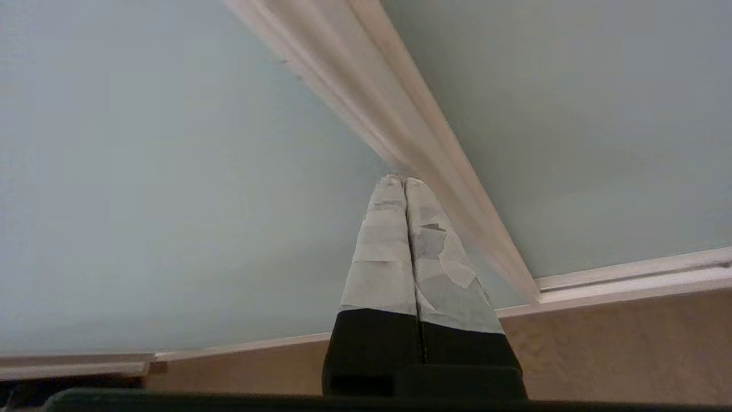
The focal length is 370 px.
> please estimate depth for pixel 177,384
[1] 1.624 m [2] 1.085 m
[2]
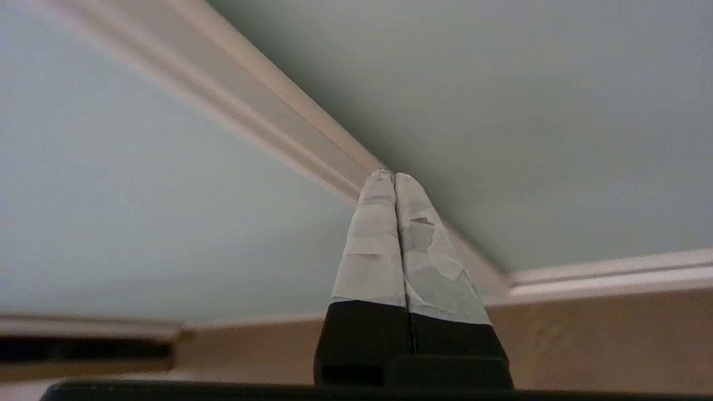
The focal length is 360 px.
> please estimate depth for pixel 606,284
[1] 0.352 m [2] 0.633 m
[2]
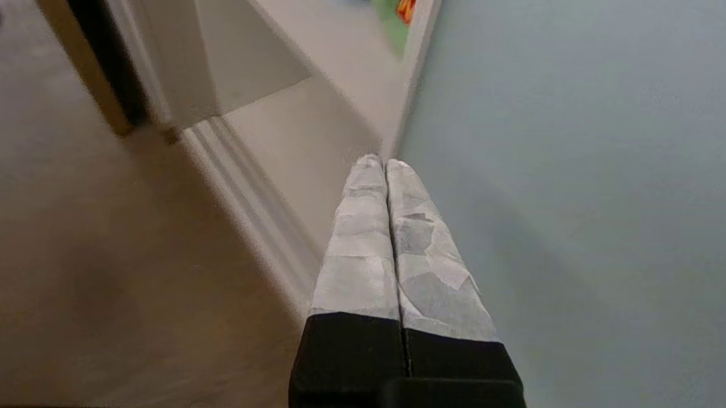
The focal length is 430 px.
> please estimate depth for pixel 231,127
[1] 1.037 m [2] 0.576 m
[1]
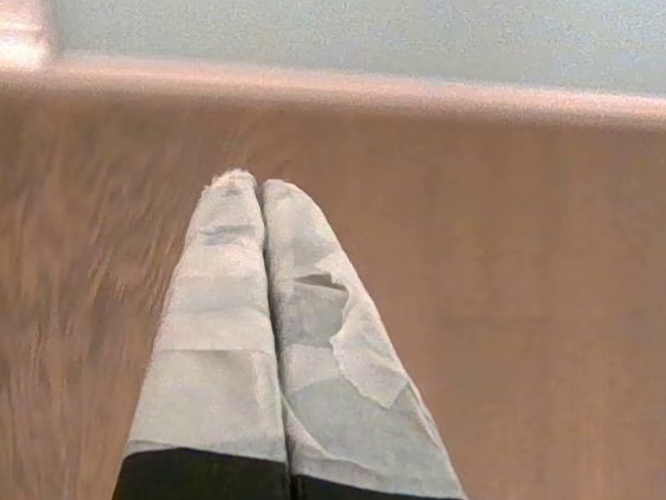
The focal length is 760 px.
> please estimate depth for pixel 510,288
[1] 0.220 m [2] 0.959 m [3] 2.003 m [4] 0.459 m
[2]
